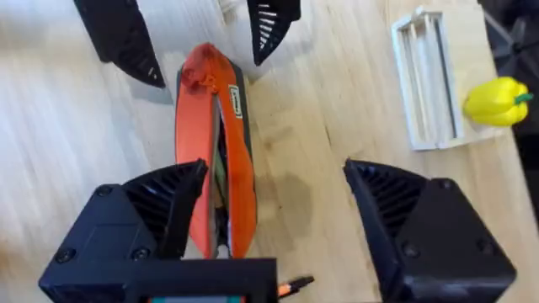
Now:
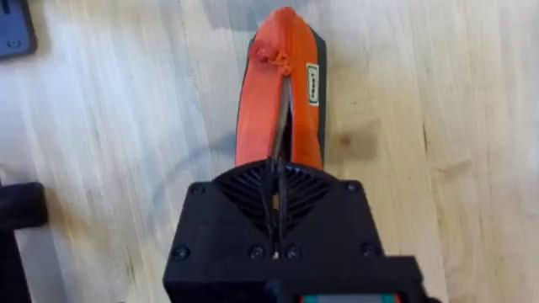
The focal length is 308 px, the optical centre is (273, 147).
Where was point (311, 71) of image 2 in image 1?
[232, 90]
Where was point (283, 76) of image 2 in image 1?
[212, 93]
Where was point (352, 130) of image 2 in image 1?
[272, 135]
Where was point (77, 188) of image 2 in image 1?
[12, 224]
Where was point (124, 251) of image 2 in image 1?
hidden
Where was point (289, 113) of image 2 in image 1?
[221, 121]
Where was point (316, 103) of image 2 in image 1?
[240, 116]
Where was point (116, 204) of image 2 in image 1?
[58, 234]
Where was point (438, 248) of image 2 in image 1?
[352, 223]
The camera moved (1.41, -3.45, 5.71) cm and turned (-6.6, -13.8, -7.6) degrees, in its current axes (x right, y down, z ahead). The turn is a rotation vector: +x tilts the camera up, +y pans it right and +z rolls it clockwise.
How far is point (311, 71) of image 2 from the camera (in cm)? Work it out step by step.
Same point in image 1: (232, 90)
Lens distortion: small
Corrected for the turn = (232, 90) rotated by (6.6, 13.8, 7.6) degrees = (317, 52)
Parallax in y = 52 - 71 = -19 px
Pixels from centre = 52 - 147 = -95 px
Depth = (focal length · move down - pixels from centre · move ahead) / parallax = (308 · (-3.45) - (-95) · 5.71) / (-19) = (-1062.6 - (-542.45)) / (-19) = -520.15 / (-19) = 27.4 cm
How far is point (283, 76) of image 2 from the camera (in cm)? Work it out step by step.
Same point in image 1: (212, 93)
Lens distortion: small
Corrected for the turn = (212, 93) rotated by (6.6, 13.8, 7.6) degrees = (296, 54)
Parallax in y = 54 - 76 = -22 px
Pixels from centre = 54 - 147 = -93 px
Depth = (focal length · move down - pixels from centre · move ahead) / parallax = (308 · (-3.45) - (-93) · 5.71) / (-22) = (-1062.6 - (-531.03)) / (-22) = -531.57 / (-22) = 24.2 cm
